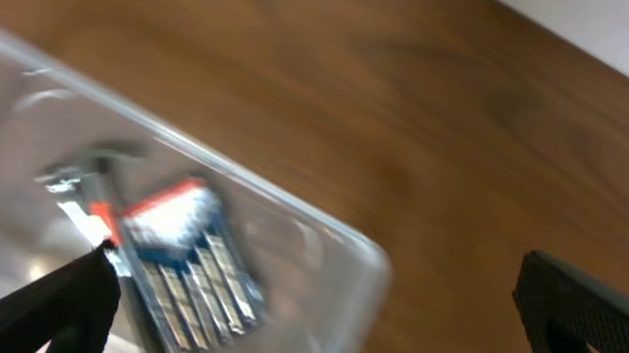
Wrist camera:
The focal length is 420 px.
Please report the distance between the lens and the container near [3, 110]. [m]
About 0.343 meters from the camera.
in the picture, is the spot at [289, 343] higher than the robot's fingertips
No.
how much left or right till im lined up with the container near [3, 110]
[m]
That's 0.259 meters to the left.
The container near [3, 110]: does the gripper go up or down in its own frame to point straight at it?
Go down.
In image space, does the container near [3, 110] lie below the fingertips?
No.
